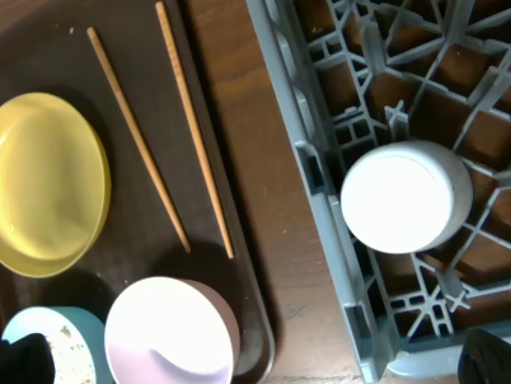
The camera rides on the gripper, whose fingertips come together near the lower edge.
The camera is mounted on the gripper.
Compute the lateral displacement of the white cup at 406,200 from the center of the fingertips.
a) left: 8.0 centimetres
b) right: 8.0 centimetres
b
How long is a straight line from the fingertips to the light-blue bowl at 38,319?
a) 21.1 centimetres
b) 11.5 centimetres
c) 38.6 centimetres
d) 70.6 centimetres
c
my fingertips and the black tray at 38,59: how far apart?
a) 72.7 centimetres
b) 44.6 centimetres
b
How far do the fingertips need to slide left or right to match up with the yellow plate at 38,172?
a) left: 22.3 centimetres
b) right: 22.3 centimetres
a
Distance from the jaw tips to the white cup at 406,200 along the approach axis?
a) 7.5 centimetres
b) 2.7 centimetres
c) 12.4 centimetres
d) 4.5 centimetres
c
